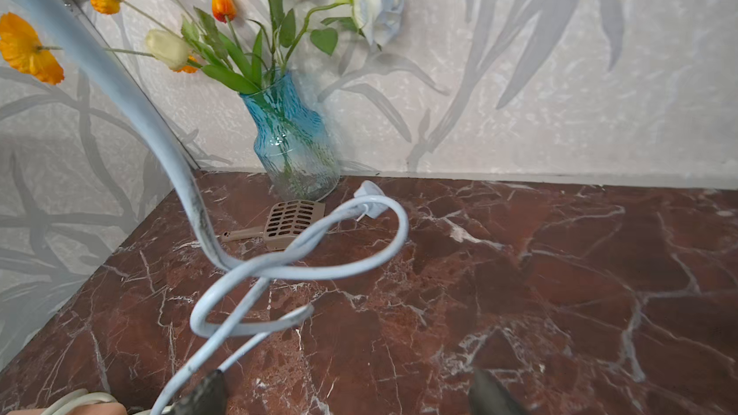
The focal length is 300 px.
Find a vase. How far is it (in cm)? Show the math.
Pixel: (294, 151)
Endpoints: (266, 88), (319, 200)
Size in pixels = √((319 − 266)² + (200 − 88)²) = 124 px
True size ≈ 18.9 cm
Depth = focal length × true size ÷ size in pixels = 300 × 18.9 ÷ 124 = 45.7 cm
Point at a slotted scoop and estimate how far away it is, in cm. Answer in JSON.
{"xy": [291, 215], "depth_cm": 49.7}
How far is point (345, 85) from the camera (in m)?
0.475
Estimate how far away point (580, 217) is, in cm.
36.5
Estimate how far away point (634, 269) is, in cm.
30.9
